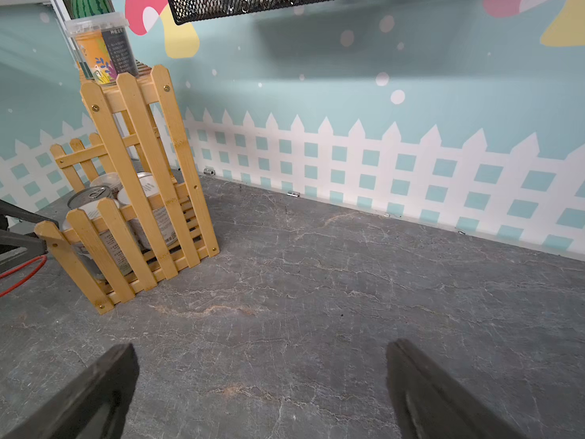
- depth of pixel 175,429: 29 cm
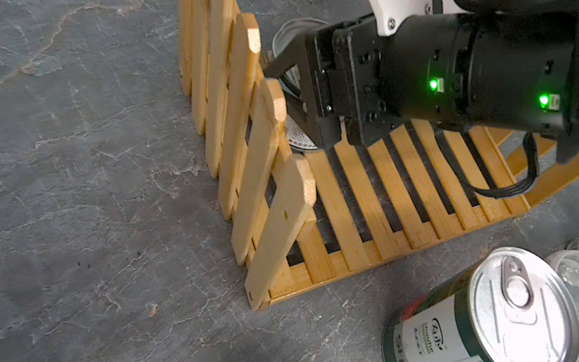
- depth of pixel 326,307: 30 cm
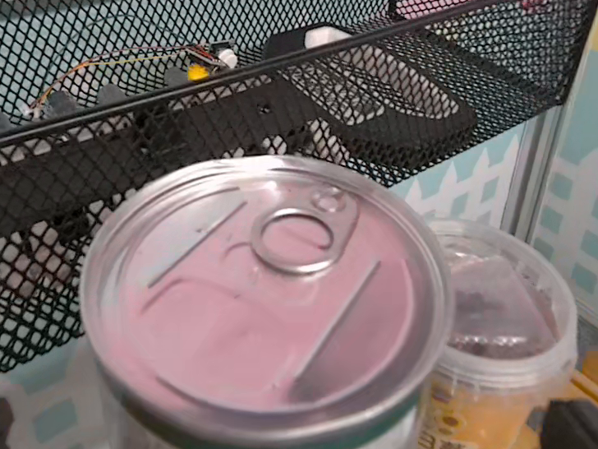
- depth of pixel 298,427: 9 cm
